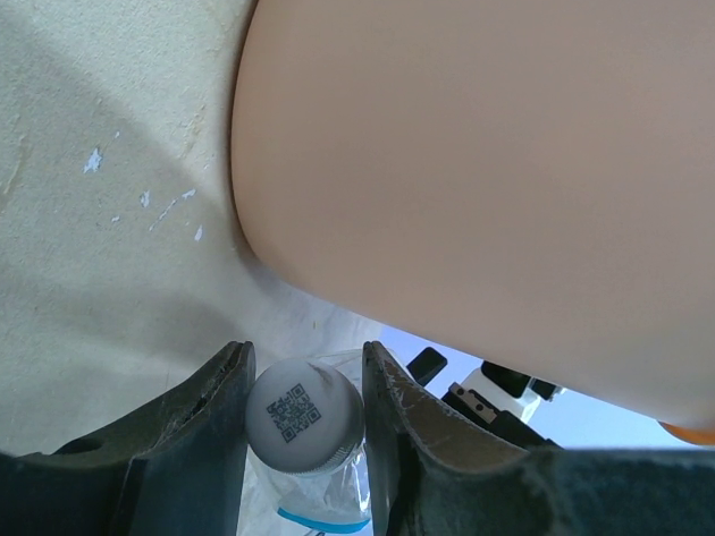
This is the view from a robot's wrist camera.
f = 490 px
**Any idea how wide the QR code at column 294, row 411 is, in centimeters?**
1.0 centimeters.

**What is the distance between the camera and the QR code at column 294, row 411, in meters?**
0.119 meters.

